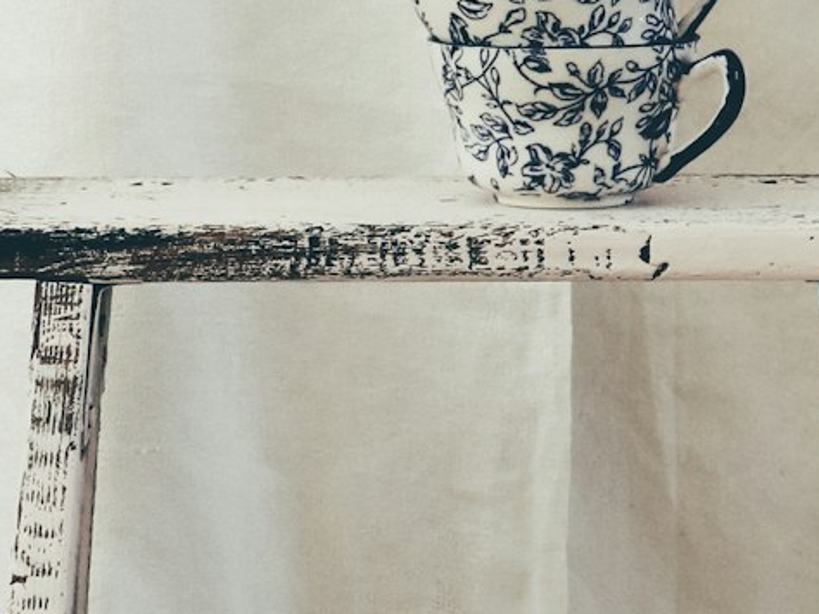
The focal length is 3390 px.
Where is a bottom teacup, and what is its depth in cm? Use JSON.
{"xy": [577, 115], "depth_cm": 121.0}
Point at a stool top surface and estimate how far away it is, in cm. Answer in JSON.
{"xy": [472, 227], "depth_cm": 118.4}
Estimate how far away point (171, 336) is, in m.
1.40
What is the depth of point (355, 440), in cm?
142.9
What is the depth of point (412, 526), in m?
1.43
